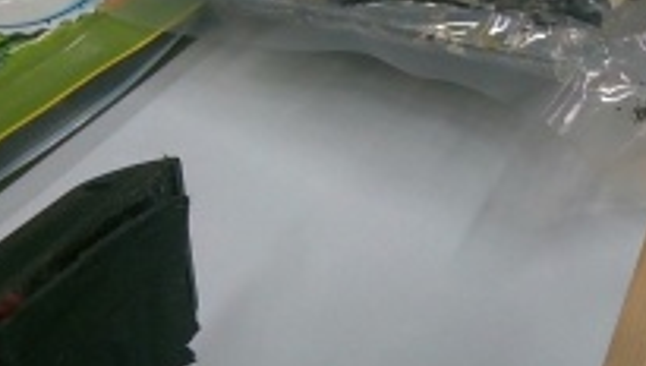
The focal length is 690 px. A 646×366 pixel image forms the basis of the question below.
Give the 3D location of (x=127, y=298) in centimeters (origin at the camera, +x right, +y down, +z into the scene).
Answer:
(-2.0, 1.2, 7.9)

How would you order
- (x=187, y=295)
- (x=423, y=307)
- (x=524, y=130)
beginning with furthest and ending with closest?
(x=524, y=130) → (x=423, y=307) → (x=187, y=295)

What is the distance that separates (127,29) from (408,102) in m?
0.092

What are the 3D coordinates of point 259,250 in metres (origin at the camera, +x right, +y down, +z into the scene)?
(-0.015, 0.017, 0.184)

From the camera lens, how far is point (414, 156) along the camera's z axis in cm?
20.1

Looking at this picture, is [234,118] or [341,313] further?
[234,118]

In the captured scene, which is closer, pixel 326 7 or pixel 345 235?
pixel 345 235

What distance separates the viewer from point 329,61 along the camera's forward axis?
0.236 meters

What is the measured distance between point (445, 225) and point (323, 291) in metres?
0.037

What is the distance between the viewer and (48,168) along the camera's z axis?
21.3cm

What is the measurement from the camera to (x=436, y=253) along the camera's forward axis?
0.579ft

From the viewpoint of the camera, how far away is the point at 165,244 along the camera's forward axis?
8.5cm

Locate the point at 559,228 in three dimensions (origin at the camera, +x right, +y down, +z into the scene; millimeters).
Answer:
(63, 12, 177)

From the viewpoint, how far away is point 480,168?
195 millimetres

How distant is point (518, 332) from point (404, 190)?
0.175ft

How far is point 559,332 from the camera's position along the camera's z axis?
0.156 metres

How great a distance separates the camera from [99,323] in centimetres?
7.5

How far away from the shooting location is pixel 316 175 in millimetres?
201

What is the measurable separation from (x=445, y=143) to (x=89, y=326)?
146mm

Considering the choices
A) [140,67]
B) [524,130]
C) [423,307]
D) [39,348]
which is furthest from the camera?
[140,67]

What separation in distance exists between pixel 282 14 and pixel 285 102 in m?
0.029

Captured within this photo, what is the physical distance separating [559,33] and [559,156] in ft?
0.121

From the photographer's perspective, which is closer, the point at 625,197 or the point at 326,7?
the point at 625,197
